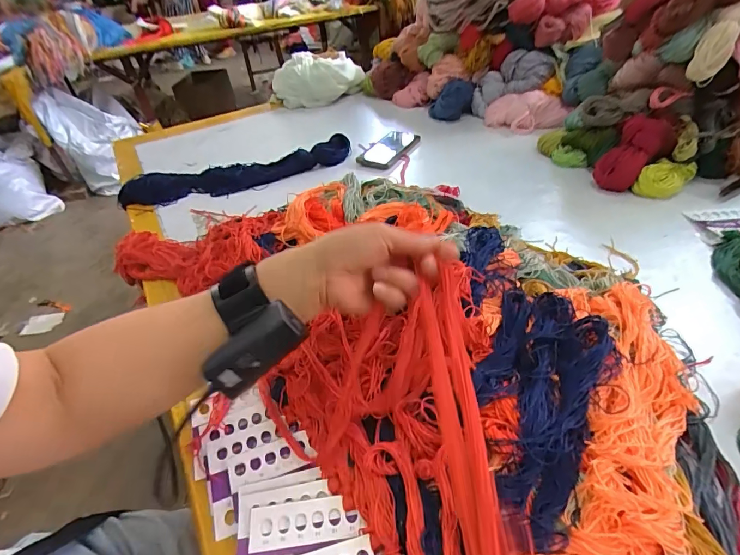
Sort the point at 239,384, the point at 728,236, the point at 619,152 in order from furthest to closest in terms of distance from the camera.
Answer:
the point at 619,152, the point at 728,236, the point at 239,384

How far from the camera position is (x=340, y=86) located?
3.689 feet

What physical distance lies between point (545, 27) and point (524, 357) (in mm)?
788

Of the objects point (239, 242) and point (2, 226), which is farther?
point (2, 226)

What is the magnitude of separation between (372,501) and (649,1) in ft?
2.764

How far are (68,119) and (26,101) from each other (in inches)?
7.31

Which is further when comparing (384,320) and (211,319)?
(384,320)

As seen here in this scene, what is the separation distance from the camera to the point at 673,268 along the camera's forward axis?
0.525 meters

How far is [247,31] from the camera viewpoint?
7.492 ft

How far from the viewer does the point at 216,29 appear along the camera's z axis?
231.3 cm

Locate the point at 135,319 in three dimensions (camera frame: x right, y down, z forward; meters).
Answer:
(-0.178, 0.032, 0.311)

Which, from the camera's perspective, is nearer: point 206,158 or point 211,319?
point 211,319

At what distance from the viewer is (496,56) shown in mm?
941

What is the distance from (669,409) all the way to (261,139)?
1137 millimetres

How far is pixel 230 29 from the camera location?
224.9cm

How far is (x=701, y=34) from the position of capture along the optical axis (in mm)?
606

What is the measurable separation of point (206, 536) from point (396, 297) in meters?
0.248

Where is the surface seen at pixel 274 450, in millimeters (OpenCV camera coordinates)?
(-87, 158, 373)

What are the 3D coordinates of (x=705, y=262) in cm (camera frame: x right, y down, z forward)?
(43.2, -1.9, 52.0)

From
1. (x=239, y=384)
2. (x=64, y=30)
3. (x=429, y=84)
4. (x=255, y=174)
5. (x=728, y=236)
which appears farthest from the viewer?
(x=64, y=30)

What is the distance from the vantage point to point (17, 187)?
2131 mm

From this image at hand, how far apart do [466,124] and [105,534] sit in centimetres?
94.1

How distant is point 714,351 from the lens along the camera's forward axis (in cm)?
41.9
